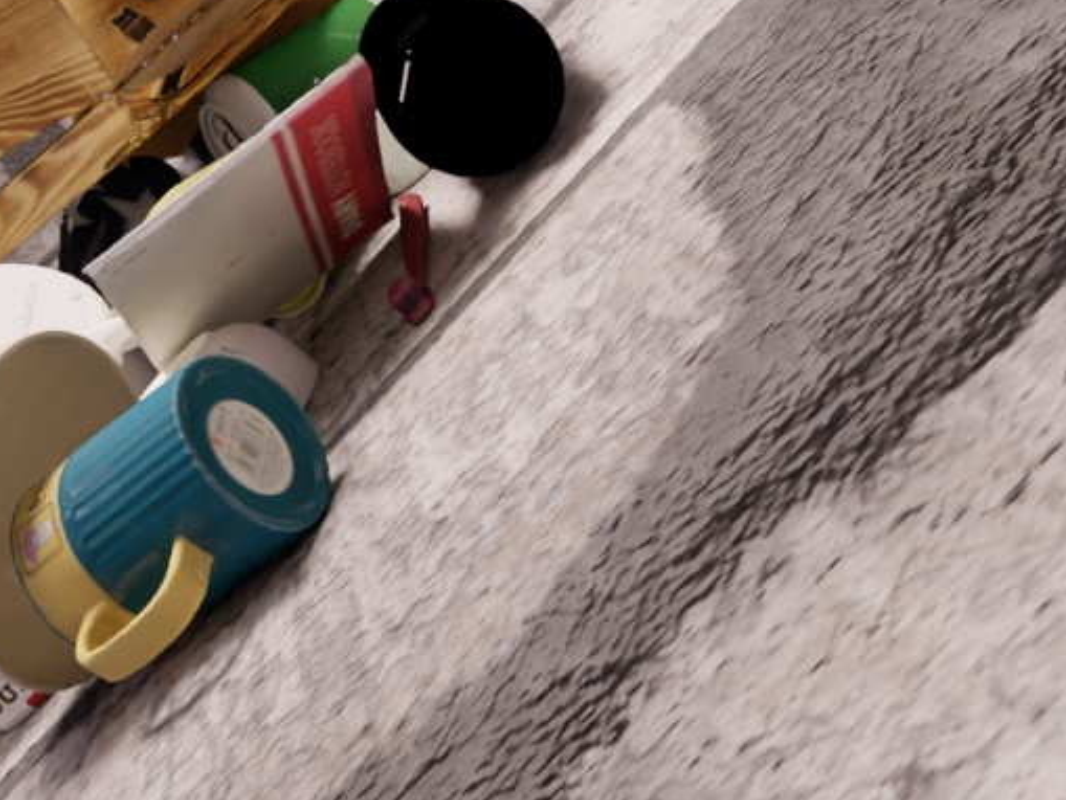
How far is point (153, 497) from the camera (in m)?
0.703
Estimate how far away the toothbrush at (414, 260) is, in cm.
91.5
